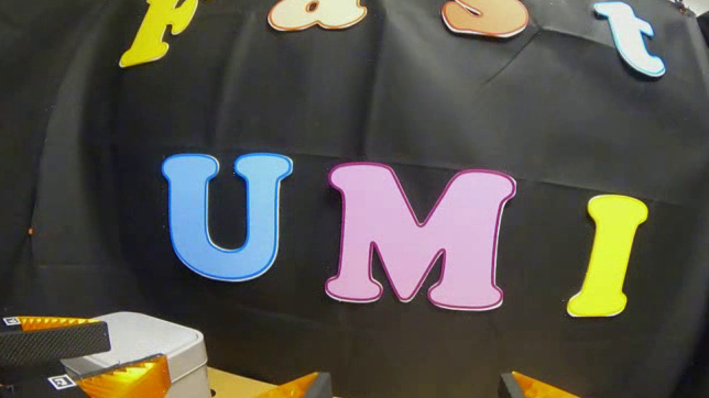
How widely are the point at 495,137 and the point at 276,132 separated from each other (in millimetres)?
456

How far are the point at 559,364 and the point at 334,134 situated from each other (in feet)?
2.483

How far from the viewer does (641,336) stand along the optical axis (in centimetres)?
55.5

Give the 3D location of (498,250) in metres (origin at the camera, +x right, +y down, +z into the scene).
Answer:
(0.279, 0.112, 0.641)

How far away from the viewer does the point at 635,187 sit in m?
0.579

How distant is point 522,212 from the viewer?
2.079 ft

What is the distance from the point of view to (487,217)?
645mm

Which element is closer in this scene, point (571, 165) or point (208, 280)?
point (571, 165)

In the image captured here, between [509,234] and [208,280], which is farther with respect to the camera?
[208,280]

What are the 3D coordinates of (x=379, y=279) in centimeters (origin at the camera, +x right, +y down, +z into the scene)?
(4.8, 18.3, 68.9)

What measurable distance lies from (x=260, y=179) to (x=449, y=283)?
461 mm

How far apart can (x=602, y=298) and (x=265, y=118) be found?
0.859 meters

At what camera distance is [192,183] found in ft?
2.483

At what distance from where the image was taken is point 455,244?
65.5 centimetres

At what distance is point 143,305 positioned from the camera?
80.9cm

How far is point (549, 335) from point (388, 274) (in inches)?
15.12

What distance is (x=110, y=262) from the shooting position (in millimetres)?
824

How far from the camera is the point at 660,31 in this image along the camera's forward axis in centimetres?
56.1

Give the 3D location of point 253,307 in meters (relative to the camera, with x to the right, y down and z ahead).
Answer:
(-0.238, 0.275, 0.755)

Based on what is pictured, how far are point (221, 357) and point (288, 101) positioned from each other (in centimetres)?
72.6
